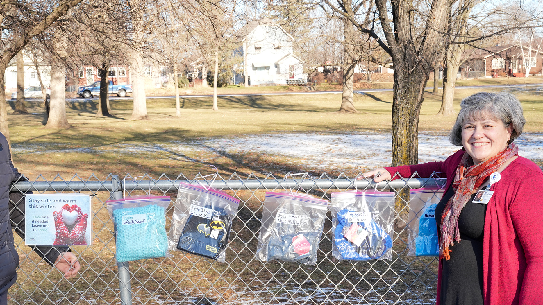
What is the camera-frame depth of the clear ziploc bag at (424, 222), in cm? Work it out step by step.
Edge pixels: (437, 179), (430, 256)
True size parallel to the image plane: about 38.7 cm
Apparent size = sqrt((437 - 430)^2 + (256 - 179)^2) = 77 px
Focal length: about 560 px
Depth = focal length * true size / apparent size = 560 * 38.7 / 77 = 281.5 cm
